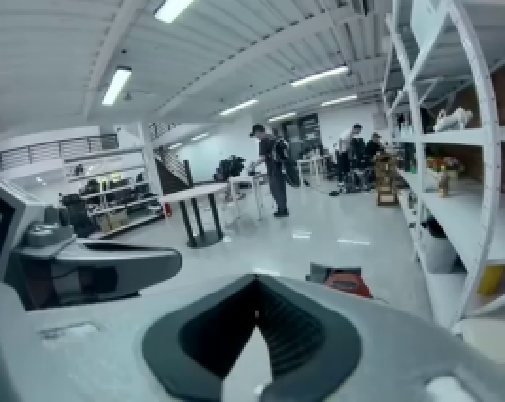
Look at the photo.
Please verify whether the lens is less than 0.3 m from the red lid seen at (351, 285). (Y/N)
N
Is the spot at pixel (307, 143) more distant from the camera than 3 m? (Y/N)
Y
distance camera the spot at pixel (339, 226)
The camera is 2.18 m from the spot at pixel (339, 226).
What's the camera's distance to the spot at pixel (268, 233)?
Around 2.45 m.
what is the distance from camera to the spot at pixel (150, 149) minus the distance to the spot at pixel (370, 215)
by 1.88 m
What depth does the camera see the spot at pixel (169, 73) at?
The depth is 2.57 m.
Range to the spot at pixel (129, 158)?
Close to 3.93 m.
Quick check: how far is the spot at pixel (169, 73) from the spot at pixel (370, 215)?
Best guess: 4.00 m.
